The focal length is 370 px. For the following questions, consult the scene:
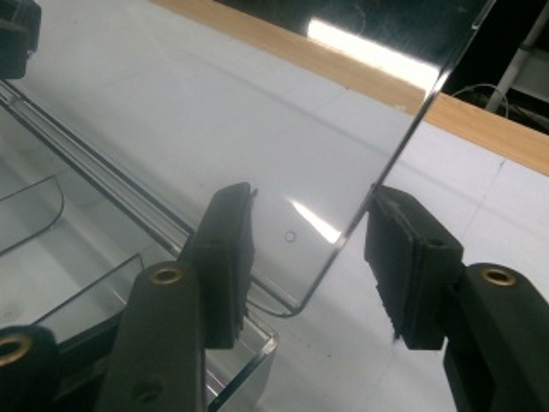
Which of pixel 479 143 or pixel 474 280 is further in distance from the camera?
pixel 479 143

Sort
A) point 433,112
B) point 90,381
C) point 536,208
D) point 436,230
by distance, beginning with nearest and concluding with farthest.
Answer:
point 90,381, point 436,230, point 536,208, point 433,112

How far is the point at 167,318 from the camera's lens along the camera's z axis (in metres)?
0.060

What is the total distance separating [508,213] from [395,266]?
0.513 ft

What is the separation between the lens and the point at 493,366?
5.5 centimetres

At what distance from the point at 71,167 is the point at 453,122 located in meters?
0.279

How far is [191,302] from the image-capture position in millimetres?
64

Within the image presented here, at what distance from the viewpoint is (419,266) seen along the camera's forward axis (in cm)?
7.3

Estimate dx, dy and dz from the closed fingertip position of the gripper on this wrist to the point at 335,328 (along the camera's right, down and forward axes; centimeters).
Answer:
(1.3, 4.0, 3.4)

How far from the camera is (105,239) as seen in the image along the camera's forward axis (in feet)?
0.545

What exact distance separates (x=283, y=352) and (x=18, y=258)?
11.7cm

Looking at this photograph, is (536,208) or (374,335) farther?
(536,208)

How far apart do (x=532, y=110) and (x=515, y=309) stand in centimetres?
170.2

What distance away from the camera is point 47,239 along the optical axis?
164mm

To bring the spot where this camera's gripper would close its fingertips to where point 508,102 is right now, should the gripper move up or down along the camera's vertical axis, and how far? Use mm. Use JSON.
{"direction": "up", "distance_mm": 408}

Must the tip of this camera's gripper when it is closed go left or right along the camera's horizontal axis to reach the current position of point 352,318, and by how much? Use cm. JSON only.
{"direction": "right", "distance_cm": 2.1}

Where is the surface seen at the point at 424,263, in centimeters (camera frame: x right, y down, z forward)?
(3.0, 1.1, 7.3)

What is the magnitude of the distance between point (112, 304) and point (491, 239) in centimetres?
17.7

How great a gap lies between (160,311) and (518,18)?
1.542 m

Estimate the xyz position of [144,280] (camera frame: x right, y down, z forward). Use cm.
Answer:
(-2.4, 1.4, 7.0)

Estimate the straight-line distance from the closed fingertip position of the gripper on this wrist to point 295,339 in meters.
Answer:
0.052

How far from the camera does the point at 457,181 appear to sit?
218 millimetres

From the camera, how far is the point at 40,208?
0.523 ft

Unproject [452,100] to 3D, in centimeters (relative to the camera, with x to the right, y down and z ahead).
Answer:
(15.7, -9.3, 32.6)

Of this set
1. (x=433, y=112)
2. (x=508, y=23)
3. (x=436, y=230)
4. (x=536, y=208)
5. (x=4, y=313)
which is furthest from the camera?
(x=508, y=23)

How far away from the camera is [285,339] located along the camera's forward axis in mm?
142

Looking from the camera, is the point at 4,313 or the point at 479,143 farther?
the point at 479,143
